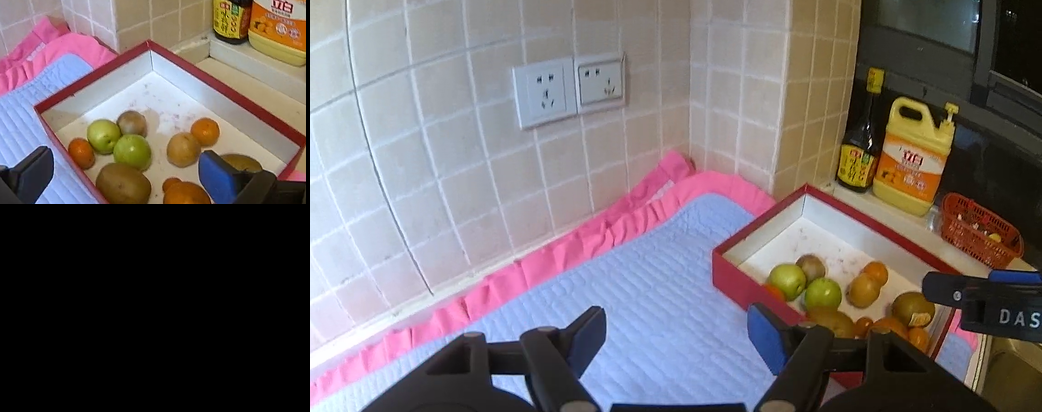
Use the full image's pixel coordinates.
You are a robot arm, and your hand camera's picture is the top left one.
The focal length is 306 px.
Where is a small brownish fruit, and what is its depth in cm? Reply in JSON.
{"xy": [132, 122], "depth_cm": 41.7}
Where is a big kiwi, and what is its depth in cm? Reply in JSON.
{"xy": [123, 187], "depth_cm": 32.9}
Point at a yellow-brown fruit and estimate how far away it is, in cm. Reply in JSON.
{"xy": [183, 149], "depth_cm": 37.4}
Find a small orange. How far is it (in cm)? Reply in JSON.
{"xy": [81, 153], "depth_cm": 39.1}
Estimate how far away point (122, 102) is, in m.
0.494
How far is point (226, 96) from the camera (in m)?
0.407
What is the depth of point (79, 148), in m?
0.393
